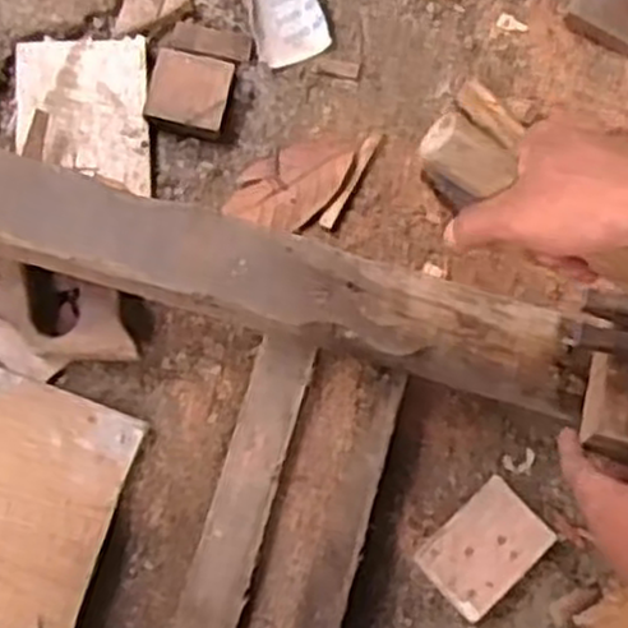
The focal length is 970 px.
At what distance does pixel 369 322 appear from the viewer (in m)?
0.617

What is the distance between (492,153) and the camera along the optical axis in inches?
18.00

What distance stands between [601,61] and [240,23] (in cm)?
29.5

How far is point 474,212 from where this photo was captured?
0.473m

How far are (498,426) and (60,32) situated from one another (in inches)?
18.04

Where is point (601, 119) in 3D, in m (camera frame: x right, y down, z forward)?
(0.224, -0.152, 0.736)

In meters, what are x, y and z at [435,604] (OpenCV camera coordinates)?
(0.082, 0.193, 0.669)

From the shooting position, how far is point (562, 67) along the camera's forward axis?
74.9 cm

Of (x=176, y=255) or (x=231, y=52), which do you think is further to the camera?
(x=231, y=52)

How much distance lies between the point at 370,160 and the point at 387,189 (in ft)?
0.088

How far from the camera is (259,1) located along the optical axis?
78.5 centimetres

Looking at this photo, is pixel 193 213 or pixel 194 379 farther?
pixel 194 379

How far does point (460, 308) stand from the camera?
62.8 cm

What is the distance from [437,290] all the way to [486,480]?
0.146 meters

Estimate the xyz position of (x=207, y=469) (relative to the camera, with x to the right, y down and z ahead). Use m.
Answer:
(-0.074, 0.106, 0.692)

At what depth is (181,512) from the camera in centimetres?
68.9

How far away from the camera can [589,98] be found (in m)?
0.742

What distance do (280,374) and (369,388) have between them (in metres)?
0.061

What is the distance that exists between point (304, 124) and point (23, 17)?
0.243m

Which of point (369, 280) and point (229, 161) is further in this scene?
point (229, 161)

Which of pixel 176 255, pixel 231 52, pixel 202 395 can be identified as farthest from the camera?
pixel 231 52

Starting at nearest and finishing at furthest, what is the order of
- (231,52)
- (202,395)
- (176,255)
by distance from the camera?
(176,255) < (202,395) < (231,52)

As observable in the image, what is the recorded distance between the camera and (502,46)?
75.7 centimetres
